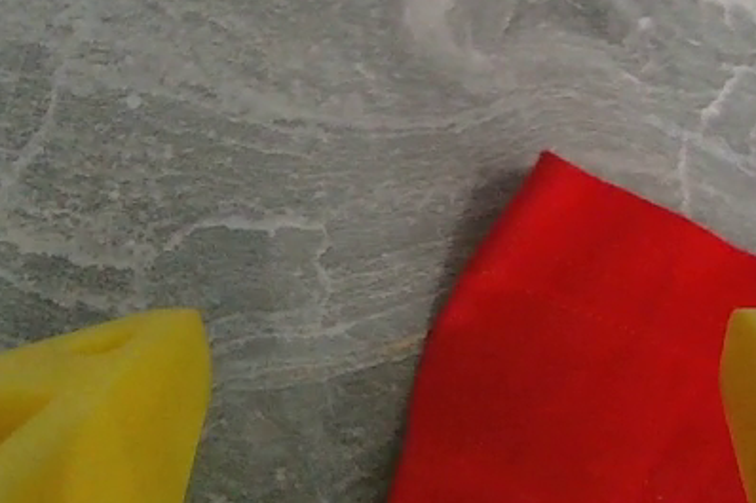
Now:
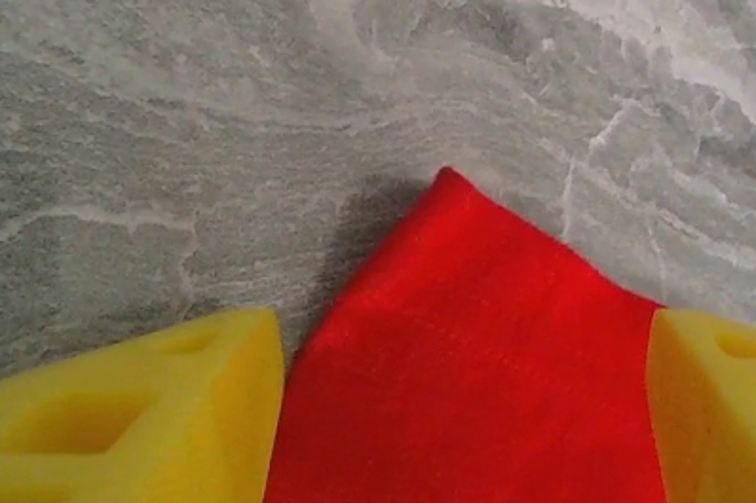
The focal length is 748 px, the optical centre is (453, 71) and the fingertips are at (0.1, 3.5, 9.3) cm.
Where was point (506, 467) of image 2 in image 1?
[645, 434]
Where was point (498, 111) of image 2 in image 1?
[600, 93]
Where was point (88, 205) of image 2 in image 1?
[234, 216]
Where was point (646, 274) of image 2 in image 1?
out of view
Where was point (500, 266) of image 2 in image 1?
[615, 241]
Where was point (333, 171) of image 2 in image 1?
[444, 167]
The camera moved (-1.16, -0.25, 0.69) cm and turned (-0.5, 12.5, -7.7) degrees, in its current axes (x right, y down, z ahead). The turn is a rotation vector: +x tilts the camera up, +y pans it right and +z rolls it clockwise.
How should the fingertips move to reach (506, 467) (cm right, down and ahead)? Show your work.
In image 1: (645, 434)
Lens distortion: small
Without the rotation = (645, 434) rotated by (0.5, -12.5, 7.7) degrees = (430, 428)
Shift in x = 430 - 506 = -76 px
Pixels from centre = 430 - 453 = -23 px
Depth = (focal length · move right - pixels from centre · move ahead) / shift = (748 · (-1.16) - (-23) · 0.69) / (-76) = (-867.68 - (-15.87)) / (-76) = -851.81 / (-76) = 11.2 cm
Right of the camera = (x - centre x) · depth / focal length = (506 - 453) · 11.2 / 748 = 0.8 cm
Down from the camera = (y - centre y) · depth / focal length = (467 - 71) · 11.2 / 748 = 5.9 cm
From the fingertips = (right, down, depth) - fingertips = (0.8, 5.9, 11.2) - (0.1, 3.5, 9.3) = (0.7, 2.4, 1.9) cm
Would closing now pinch that exact spot? no
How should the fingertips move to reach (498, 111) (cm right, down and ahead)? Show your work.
In image 1: (600, 93)
Lens distortion: small
Without the rotation = (600, 93) rotated by (0.5, -12.5, 7.7) degrees = (432, 94)
Shift in x = 432 - 498 = -66 px
Pixels from centre = 432 - 453 = -21 px
Depth = (focal length · move right - pixels from centre · move ahead) / shift = (748 · (-1.16) - (-21) · 0.69) / (-66) = (-867.68 - (-14.49)) / (-66) = -853.19 / (-66) = 12.9 cm
Right of the camera = (x - centre x) · depth / focal length = (498 - 453) · 12.9 / 748 = 0.8 cm
Down from the camera = (y - centre y) · depth / focal length = (111 - 71) · 12.9 / 748 = 0.7 cm
From the fingertips = (right, down, depth) - fingertips = (0.8, 0.7, 12.9) - (0.1, 3.5, 9.3) = (0.7, -2.8, 3.6) cm
Would closing now pinch that exact spot? no
